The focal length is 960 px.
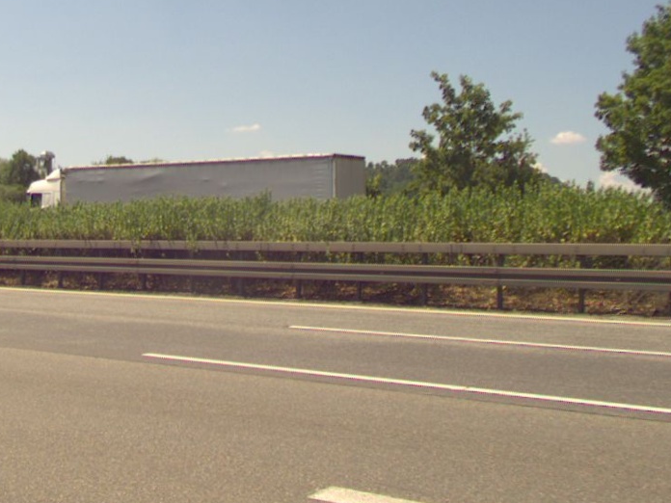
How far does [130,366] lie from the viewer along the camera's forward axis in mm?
10660

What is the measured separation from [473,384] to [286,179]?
2785 cm

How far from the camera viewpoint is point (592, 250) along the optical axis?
16993 millimetres

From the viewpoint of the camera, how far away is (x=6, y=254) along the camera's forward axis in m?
23.5

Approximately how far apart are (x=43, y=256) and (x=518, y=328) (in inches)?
503

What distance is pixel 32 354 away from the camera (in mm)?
11550

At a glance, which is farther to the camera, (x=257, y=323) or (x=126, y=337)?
(x=257, y=323)

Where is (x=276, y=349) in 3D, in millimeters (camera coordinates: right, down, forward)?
(-769, 1204, 12375)

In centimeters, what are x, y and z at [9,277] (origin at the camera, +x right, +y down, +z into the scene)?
(-857, 71, 2440)

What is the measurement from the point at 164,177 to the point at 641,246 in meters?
25.2

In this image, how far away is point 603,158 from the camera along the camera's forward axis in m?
39.0

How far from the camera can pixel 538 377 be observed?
10.4 metres

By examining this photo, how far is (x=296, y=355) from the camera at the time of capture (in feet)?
38.8

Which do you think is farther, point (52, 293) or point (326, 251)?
point (52, 293)

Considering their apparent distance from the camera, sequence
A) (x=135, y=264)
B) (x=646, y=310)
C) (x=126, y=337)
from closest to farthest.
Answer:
(x=126, y=337), (x=646, y=310), (x=135, y=264)

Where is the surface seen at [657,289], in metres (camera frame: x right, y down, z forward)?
(4.76, 0.54, 16.35)

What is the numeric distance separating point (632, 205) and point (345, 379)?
9984 millimetres

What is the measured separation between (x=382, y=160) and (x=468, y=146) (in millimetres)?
8953

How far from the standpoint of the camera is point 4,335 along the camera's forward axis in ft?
43.8

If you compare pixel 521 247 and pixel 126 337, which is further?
pixel 521 247

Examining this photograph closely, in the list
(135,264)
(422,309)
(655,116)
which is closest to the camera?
(422,309)

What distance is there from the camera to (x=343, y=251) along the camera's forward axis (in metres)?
19.0

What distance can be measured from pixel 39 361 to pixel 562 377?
5.57 meters
